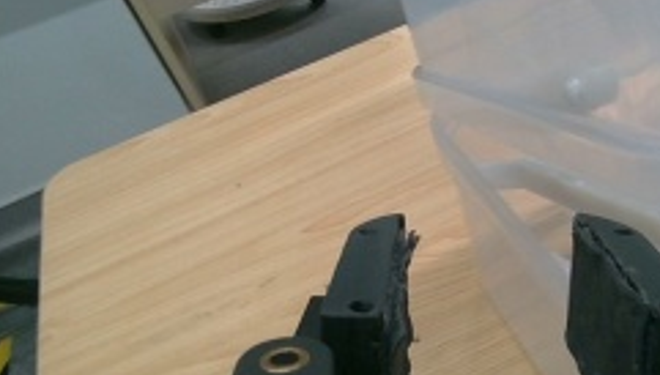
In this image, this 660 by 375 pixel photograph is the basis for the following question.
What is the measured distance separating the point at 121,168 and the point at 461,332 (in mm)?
299

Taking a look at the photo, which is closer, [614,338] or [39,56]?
[614,338]

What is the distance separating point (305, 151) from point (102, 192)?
15.1cm

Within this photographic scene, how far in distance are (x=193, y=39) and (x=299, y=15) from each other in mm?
360

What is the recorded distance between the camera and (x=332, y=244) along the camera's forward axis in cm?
34.8

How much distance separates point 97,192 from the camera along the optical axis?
17.96 inches

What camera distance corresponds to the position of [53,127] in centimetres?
143.5

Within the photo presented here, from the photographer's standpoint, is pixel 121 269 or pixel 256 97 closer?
pixel 121 269

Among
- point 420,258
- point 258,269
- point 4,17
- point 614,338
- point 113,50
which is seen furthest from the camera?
point 113,50

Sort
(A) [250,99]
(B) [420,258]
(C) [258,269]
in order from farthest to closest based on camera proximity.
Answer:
(A) [250,99] > (C) [258,269] > (B) [420,258]

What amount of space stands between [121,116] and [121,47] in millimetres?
163

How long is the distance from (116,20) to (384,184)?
1.14 meters

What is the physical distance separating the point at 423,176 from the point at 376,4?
160.2 centimetres

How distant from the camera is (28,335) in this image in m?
1.27

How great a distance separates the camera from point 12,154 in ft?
4.73

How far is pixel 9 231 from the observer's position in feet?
4.96

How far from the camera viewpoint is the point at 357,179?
382 millimetres

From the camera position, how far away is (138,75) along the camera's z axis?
1430 mm

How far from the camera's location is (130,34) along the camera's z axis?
4.516ft

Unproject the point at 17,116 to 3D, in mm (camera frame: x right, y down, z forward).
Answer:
(-652, -147, 1398)

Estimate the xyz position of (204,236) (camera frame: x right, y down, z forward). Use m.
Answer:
(-0.076, 0.032, 0.387)

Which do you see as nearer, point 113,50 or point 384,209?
point 384,209

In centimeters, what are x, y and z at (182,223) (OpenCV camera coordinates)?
(-9.3, 2.4, 40.3)
